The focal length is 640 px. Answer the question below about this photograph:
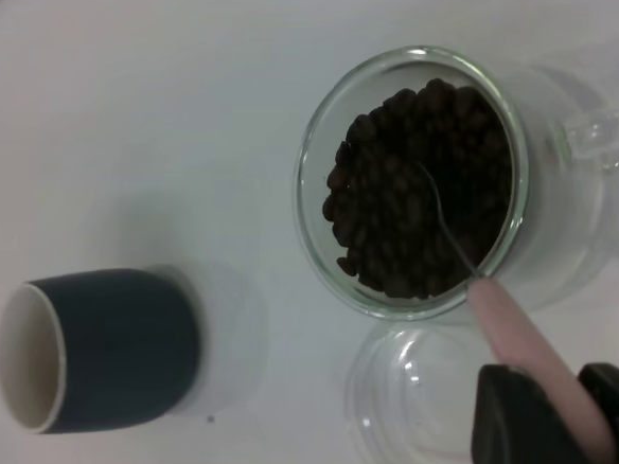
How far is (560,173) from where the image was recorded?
9.68 inches

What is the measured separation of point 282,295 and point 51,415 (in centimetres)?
13.0

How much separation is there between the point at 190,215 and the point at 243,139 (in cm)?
6.1

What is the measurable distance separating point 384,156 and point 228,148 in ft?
0.539

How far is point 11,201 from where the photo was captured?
1.754ft

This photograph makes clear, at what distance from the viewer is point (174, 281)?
39.8 centimetres

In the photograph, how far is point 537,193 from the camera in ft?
0.821

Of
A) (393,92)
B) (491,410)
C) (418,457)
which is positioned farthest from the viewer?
(418,457)

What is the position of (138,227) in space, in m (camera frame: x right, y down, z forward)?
(-0.113, -0.003, 0.423)

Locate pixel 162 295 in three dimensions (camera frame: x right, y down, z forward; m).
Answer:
(-0.086, 0.037, 0.375)

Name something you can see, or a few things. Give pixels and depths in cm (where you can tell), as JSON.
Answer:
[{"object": "glass", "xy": [410, 179]}, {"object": "beans", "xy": [406, 199], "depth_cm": 21.7}]

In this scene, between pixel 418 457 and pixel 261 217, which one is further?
pixel 261 217

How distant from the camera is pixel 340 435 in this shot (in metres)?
0.317

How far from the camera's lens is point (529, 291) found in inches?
10.16

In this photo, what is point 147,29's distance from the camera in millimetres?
422

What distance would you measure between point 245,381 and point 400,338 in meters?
0.106

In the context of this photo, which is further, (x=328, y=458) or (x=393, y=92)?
(x=328, y=458)

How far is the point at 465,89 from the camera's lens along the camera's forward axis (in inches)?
8.13
